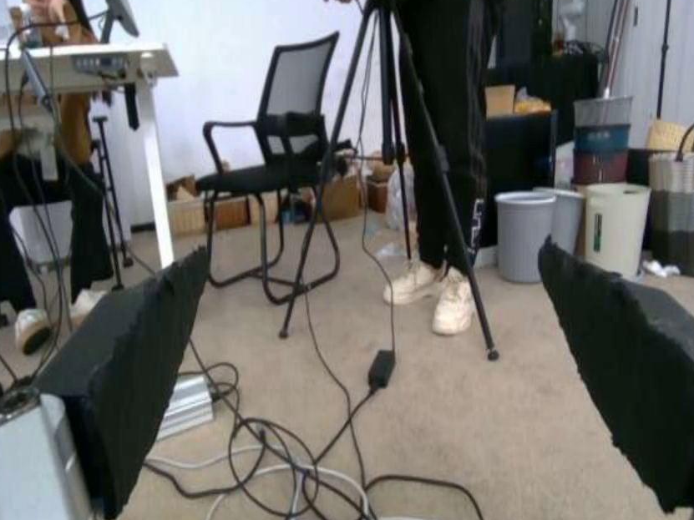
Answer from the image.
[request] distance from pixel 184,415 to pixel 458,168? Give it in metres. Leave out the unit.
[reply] 1.00
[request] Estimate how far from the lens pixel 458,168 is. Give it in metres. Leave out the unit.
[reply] 1.36
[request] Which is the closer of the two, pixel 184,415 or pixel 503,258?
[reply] pixel 184,415
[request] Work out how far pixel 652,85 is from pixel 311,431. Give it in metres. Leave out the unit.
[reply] 3.18
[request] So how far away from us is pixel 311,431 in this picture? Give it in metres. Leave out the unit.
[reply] 0.99
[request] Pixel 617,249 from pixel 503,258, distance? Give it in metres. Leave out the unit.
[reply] 0.43
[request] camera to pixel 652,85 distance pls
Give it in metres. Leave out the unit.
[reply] 2.88
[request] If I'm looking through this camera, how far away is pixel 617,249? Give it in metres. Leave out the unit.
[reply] 1.61
